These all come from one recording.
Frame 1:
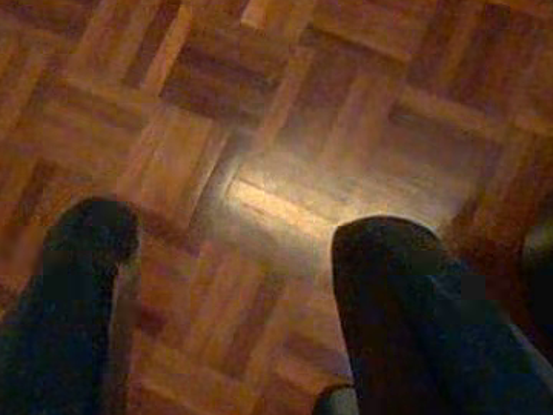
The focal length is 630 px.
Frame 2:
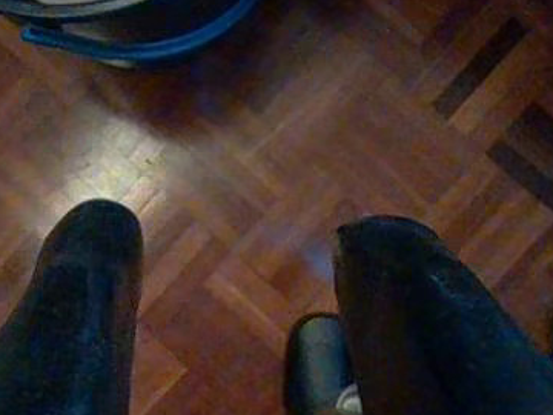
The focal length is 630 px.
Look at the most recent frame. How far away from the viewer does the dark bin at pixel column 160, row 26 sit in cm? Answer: It's 40.4 centimeters away.
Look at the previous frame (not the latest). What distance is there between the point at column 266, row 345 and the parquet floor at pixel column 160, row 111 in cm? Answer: Just about 27.7 centimeters.
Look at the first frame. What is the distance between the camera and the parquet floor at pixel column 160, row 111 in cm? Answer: 68.4 centimeters or so.
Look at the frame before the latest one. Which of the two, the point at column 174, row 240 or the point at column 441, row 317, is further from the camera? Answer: The point at column 174, row 240 is more distant.
